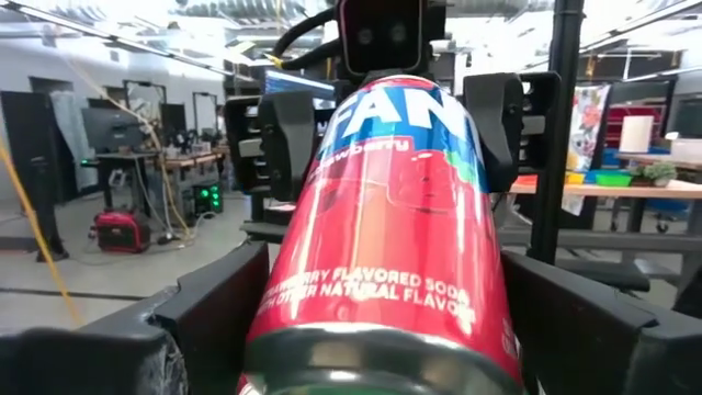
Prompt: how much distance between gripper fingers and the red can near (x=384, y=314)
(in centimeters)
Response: approx. 4.3 centimeters

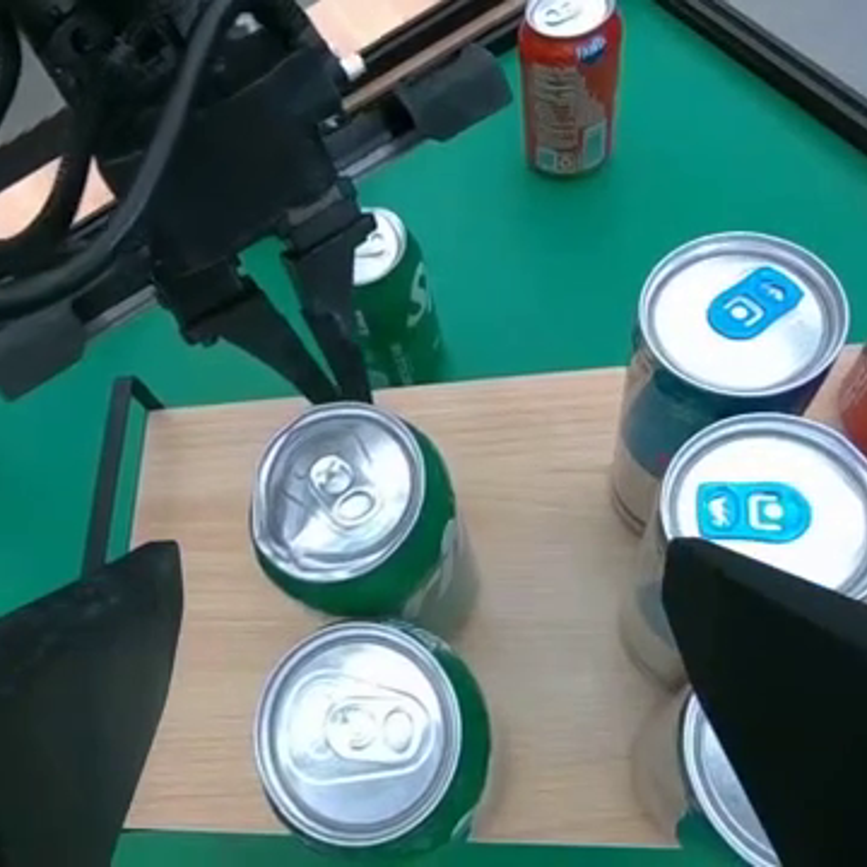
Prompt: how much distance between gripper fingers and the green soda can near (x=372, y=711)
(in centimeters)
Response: approx. 10.5 centimeters

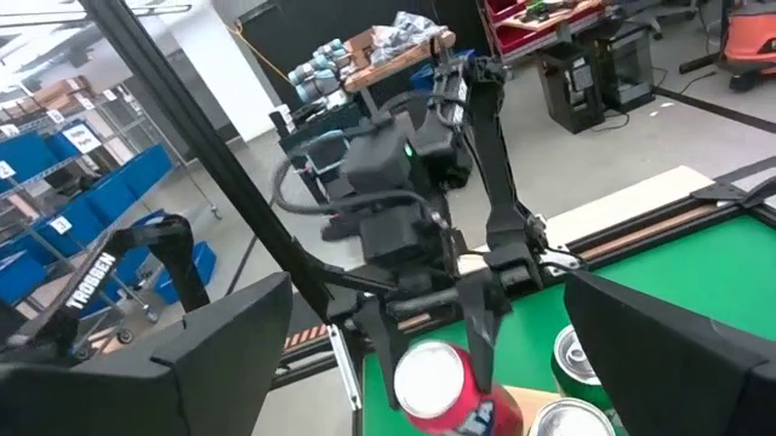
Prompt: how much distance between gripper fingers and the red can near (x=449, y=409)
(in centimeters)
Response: approx. 18.7 centimeters

